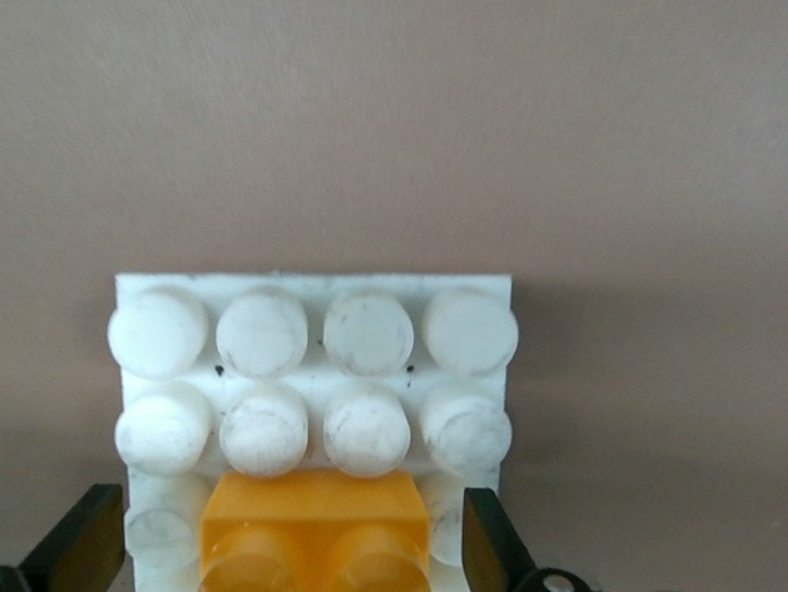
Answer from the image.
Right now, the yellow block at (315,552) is 1.5 centimetres from the gripper tips.
